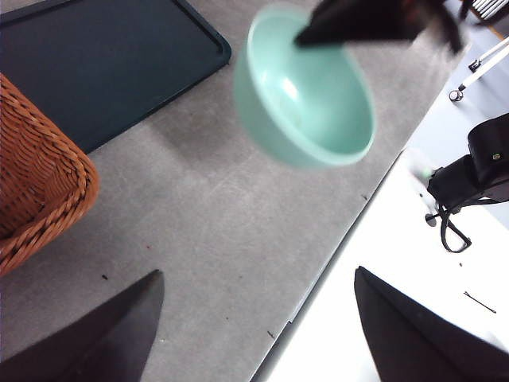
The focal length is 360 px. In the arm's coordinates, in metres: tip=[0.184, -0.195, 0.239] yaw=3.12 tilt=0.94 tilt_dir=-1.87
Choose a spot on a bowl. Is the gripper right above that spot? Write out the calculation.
Bowl: pixel (319, 95)
Spot straight below the gripper: (169, 353)
Offset right in the picture ≈ 0.098 m
Offset up in the picture ≈ 0.219 m
Picture right, in the arm's axes = (cos(yaw), sin(yaw)) = (cos(3.12), sin(3.12)) = (-1.000, 0.022)
Picture up, in the arm's axes = (-sin(yaw), cos(yaw)) = (-0.022, -1.000)
Move = offset right × picture right + offset up × picture up = 0.098 × (-1.000, 0.022) + 0.219 × (-0.022, -1.000) = (-0.103, -0.217) m
Target = tip + move = (0.184, -0.195) + (-0.103, -0.217) = (0.081, -0.412) m
Distance to move = √((-0.103)² + (-0.217)²) = 0.240 m
Lined up (within 0.02 m)? 0.240 ≥ 0.02, so no
